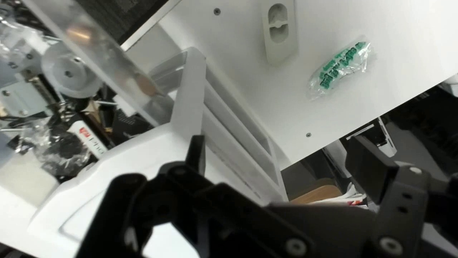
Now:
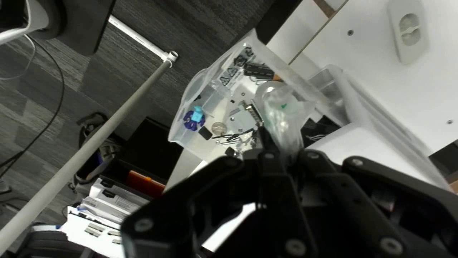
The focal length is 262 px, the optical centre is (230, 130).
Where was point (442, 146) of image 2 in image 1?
[300, 158]
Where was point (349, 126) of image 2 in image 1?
[160, 128]
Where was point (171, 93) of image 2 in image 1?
hidden
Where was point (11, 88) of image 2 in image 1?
out of view
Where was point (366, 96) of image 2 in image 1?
[229, 94]
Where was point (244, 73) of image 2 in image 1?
[16, 19]
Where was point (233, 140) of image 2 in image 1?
[19, 126]
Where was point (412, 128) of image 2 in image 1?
[275, 136]
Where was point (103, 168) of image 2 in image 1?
out of view
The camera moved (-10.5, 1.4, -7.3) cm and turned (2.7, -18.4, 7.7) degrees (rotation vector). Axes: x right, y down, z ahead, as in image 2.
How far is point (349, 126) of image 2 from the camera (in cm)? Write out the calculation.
Same point in image 1: (160, 128)
Lens distortion: small
With the camera's turn undone = (160, 128) rotated by (-2.7, 18.4, -7.7) degrees = (247, 144)
Parallax in x = 247 - 349 = -102 px
Pixels from centre = 247 - 230 = 17 px
Depth = (focal length · move right - pixels from centre · move ahead) / parallax = (262 · (-10.5) - 17 · (-7.3)) / (-102) = (-2751 - (-124.1)) / (-102) = -2626.9 / (-102) = 25.8 cm
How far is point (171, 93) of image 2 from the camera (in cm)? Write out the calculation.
Same point in image 1: hidden, so can't triangulate
Depth by eye ≈ 139.9 cm
